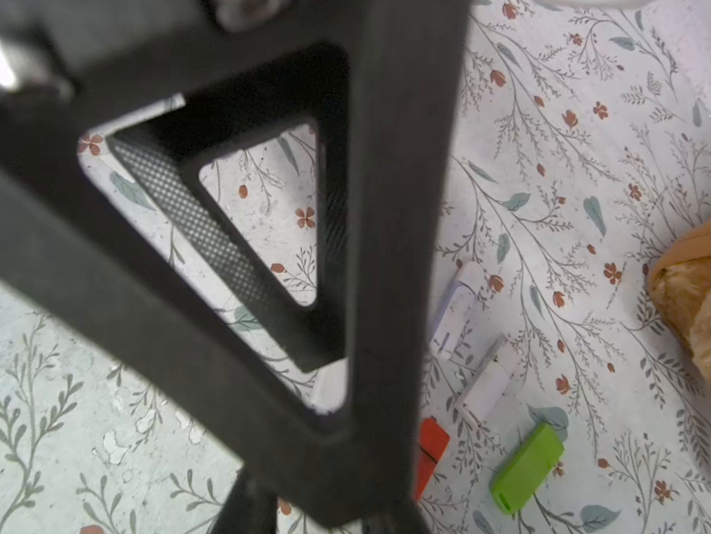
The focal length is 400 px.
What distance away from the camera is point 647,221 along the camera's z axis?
36.4 cm

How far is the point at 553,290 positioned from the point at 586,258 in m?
0.04

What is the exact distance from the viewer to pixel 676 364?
0.34 meters

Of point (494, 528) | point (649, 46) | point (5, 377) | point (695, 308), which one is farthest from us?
point (649, 46)

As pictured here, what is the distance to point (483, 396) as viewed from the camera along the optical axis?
0.872ft

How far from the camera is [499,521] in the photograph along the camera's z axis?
259 millimetres

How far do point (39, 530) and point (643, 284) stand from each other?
42.2cm

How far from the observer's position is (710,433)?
33.5 cm

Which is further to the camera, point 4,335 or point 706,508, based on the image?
point 706,508

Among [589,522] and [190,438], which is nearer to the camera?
[190,438]

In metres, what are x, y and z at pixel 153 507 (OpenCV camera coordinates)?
(-0.100, 0.109, 0.194)

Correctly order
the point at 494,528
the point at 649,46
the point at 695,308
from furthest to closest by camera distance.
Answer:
the point at 649,46 → the point at 695,308 → the point at 494,528

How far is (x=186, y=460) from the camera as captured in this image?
0.666ft

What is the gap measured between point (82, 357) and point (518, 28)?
1.344 ft

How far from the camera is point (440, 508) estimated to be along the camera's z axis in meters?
0.25

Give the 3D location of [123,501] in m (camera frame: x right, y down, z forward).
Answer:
(-0.113, 0.105, 0.190)

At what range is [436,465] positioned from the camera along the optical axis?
24.5 cm

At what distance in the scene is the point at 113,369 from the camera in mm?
198

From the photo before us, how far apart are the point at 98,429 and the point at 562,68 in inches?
17.13

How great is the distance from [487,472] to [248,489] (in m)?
0.22

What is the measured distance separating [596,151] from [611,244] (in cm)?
7.8

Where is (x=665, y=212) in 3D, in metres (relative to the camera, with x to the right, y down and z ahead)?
(0.269, -0.047, 0.375)
